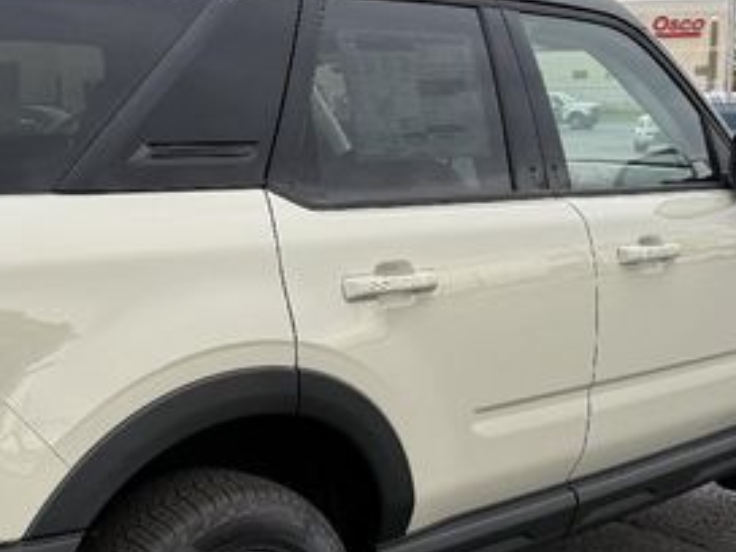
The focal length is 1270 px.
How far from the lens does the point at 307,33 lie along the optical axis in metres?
2.81

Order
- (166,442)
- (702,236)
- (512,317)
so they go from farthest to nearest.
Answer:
(702,236), (512,317), (166,442)

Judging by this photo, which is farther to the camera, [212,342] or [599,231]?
[599,231]

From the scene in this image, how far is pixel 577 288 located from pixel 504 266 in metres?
0.31

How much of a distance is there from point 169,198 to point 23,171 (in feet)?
1.01

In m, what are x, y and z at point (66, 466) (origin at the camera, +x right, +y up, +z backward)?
(-0.54, -0.34, -2.21)

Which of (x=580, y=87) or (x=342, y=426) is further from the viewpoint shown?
(x=580, y=87)

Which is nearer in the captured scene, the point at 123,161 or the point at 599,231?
the point at 123,161

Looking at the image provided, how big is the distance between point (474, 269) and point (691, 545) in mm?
2149

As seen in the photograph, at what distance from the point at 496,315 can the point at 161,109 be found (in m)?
1.00

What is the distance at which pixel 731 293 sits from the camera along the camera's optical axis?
3.95 metres

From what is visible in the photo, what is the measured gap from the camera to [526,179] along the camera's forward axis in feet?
10.8

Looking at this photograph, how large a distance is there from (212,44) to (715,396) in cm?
208

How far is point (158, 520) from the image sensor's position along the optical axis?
2.42m

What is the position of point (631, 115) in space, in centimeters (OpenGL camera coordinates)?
(75, 46, -386)

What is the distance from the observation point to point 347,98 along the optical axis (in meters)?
2.90

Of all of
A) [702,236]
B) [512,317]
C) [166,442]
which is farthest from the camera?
[702,236]

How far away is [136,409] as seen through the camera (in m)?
2.31

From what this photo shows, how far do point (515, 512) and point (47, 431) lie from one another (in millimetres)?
1464

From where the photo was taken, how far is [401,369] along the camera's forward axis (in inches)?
111

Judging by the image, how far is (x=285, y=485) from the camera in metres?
2.86

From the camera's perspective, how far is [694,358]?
3819 millimetres

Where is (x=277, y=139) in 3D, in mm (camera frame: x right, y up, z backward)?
(-192, 287, -2694)
